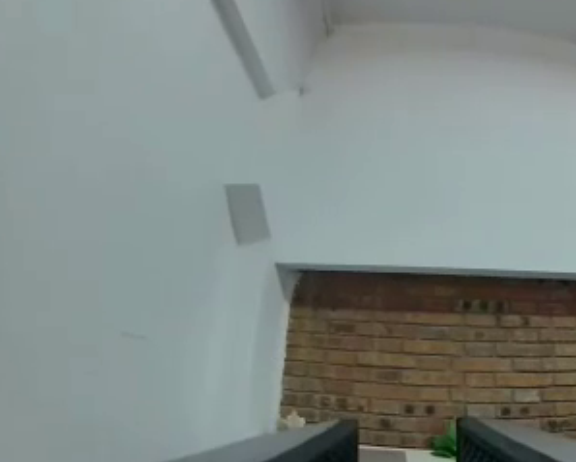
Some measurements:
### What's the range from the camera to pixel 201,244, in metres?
1.04 m

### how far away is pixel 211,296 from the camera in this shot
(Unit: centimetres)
105 cm

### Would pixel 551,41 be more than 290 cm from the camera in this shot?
no

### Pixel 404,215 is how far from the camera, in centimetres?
104 cm

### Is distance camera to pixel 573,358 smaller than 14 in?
no

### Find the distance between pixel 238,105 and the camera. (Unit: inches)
48 in

